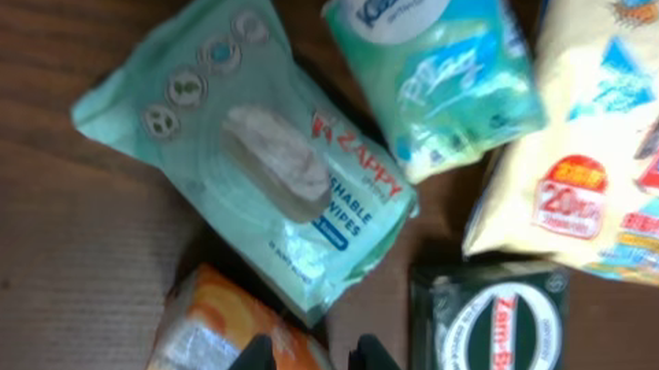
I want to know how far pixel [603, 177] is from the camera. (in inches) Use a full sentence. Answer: Seen from the camera, pixel [603, 177] lies at a depth of 7.4 inches.
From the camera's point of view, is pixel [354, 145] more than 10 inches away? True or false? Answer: false
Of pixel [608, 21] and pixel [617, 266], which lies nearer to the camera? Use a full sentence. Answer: Depth-wise, of pixel [608, 21] and pixel [617, 266], the nearer is pixel [608, 21].
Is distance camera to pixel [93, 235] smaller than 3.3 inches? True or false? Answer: false
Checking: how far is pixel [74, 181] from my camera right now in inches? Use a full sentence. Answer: The distance from the camera to pixel [74, 181] is 6.3 inches.
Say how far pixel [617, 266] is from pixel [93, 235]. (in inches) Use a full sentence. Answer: Measured in 3D, the distance from pixel [617, 266] to pixel [93, 235] is 8.9 inches.
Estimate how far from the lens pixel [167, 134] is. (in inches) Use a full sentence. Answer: From where the picture was taken, pixel [167, 134] is about 5.6 inches away.
